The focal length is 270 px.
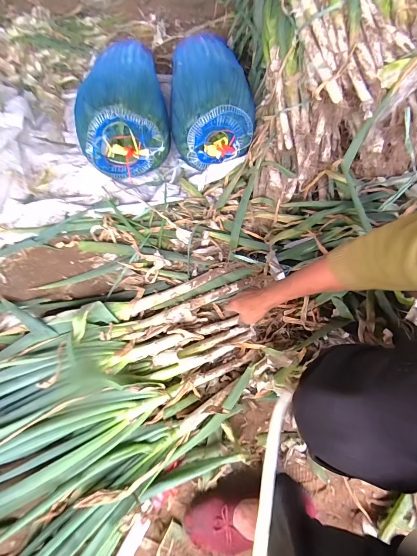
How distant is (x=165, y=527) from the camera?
0.550 meters

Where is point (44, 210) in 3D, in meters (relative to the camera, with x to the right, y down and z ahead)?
(-0.544, -0.224, 0.896)

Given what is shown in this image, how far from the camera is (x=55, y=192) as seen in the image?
95.6 centimetres

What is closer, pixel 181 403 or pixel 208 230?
pixel 181 403

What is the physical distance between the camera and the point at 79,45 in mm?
1361

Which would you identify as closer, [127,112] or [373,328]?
[373,328]

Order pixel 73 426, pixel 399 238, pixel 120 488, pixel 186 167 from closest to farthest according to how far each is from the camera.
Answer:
pixel 399 238 < pixel 120 488 < pixel 73 426 < pixel 186 167

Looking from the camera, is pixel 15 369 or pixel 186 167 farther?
pixel 186 167

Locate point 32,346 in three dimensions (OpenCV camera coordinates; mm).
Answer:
(-429, 169, 662)

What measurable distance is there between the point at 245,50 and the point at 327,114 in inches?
26.41

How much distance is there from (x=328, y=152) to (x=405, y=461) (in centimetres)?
76.4

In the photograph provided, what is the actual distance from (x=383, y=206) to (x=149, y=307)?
668 millimetres

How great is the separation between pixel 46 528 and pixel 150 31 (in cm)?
198.4

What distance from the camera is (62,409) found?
0.605m

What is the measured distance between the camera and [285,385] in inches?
23.99

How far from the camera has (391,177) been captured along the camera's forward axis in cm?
73.7

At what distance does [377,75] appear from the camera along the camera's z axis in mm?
630

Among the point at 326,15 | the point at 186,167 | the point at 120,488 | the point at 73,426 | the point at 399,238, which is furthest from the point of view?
the point at 186,167

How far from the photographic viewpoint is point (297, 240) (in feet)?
2.513

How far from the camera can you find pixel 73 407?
60.7 centimetres

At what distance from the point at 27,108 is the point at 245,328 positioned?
1.176 m

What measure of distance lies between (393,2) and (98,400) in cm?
119.0

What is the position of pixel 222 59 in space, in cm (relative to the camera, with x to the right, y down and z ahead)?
(4.6, -72.9, 90.1)
